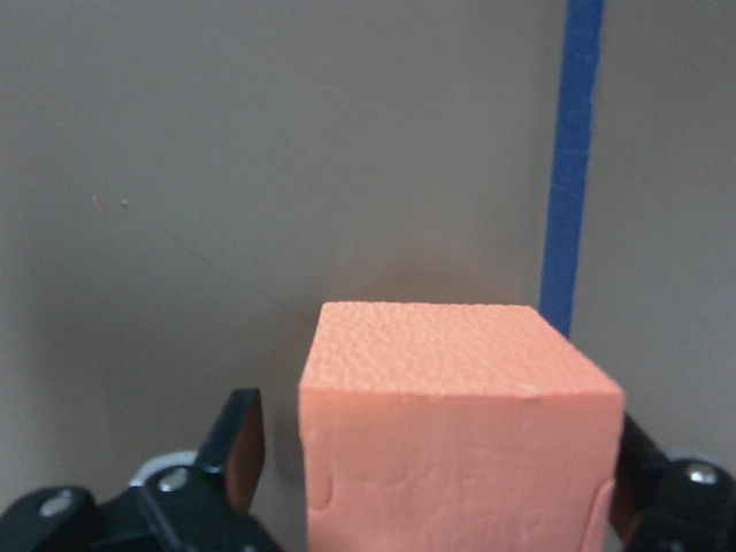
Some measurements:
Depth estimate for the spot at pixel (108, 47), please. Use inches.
6 in
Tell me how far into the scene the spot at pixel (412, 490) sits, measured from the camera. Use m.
0.10 m
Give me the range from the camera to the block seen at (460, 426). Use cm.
10 cm
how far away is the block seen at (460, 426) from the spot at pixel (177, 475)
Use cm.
5 cm
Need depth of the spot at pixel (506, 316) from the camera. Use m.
0.15 m
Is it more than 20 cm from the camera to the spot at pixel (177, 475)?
No
